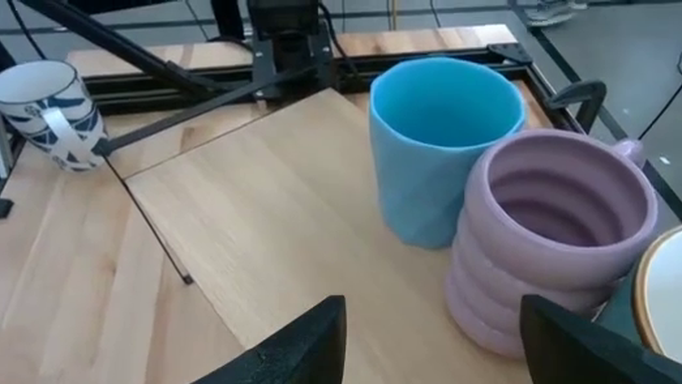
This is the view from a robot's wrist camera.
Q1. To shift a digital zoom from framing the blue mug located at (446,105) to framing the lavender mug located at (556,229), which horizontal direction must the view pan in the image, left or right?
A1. right

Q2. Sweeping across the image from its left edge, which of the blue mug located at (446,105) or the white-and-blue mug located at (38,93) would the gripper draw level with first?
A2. the white-and-blue mug

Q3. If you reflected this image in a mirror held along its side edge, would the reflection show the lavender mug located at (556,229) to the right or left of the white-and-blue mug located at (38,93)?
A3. left

